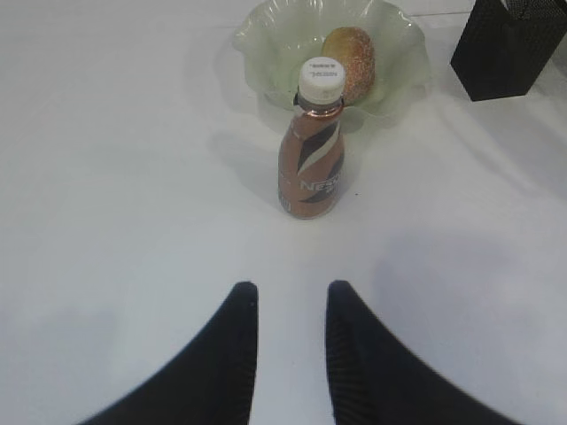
Measured from the camera, is the wavy green plate at <258, 44> farther than the Nescafe coffee bottle at <313, 168>?
(A) Yes (B) No
(A) Yes
Measured from the camera, is point <299, 55> farther than point <175, 209>?
(A) Yes (B) No
(A) Yes
Measured from the camera, is the bread at <350, 53> farther than point <119, 318>?
(A) Yes (B) No
(A) Yes
Measured from the camera, is point <478, 227> farther than point <335, 299>?
(A) No (B) Yes
(B) Yes
